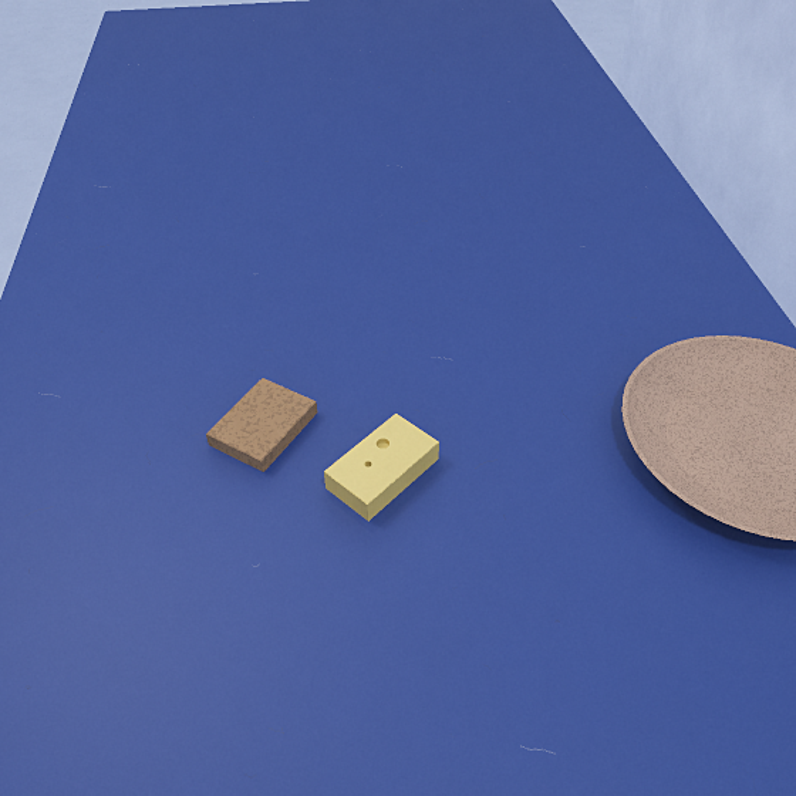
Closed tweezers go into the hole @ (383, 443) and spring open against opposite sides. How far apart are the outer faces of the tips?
Approx. 9 millimetres

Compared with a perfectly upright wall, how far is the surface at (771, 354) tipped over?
Approx. 57 deg

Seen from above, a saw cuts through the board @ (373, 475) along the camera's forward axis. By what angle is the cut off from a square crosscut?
Approx. 48 deg

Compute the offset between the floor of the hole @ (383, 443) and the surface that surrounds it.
Approx. 4 millimetres

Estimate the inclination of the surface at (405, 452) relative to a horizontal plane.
Approx. 0 deg

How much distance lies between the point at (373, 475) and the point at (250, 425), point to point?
Approx. 100 millimetres

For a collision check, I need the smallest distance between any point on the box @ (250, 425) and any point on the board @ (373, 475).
Approx. 44 millimetres

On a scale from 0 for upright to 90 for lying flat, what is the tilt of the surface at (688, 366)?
Approx. 64 deg

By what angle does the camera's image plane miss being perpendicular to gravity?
Approx. 44 deg

